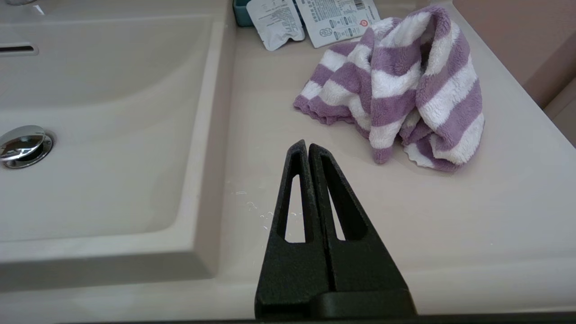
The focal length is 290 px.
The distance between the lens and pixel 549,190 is 274 millimetres.
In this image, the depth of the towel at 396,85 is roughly 266 millimetres.
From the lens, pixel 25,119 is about 449 millimetres away.
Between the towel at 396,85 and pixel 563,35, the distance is 556 millimetres.
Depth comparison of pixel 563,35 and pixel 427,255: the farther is pixel 563,35.
